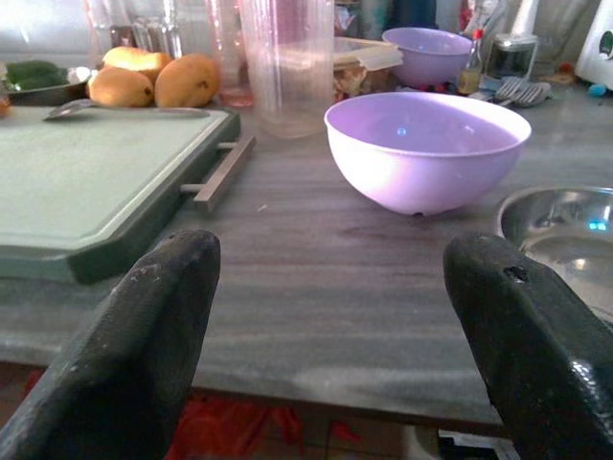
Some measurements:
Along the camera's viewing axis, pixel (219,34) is 50.7 centimetres out.
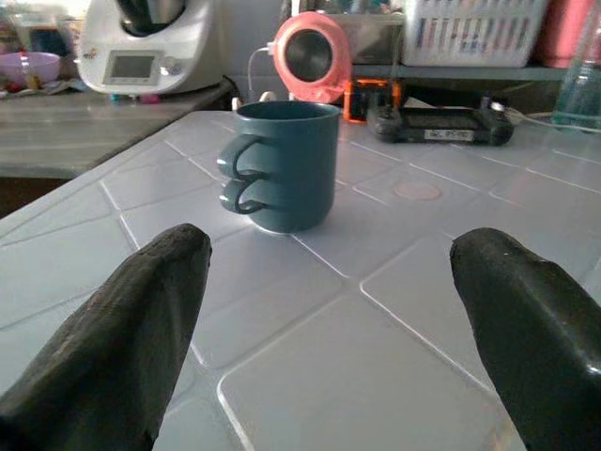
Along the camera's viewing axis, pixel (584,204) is 34.9 centimetres out.
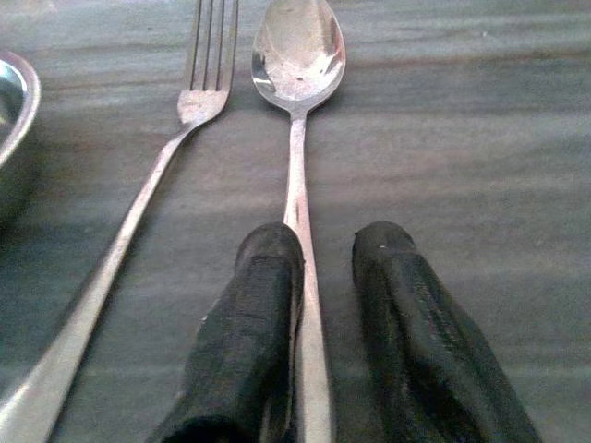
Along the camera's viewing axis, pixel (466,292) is 9.6 centimetres out.
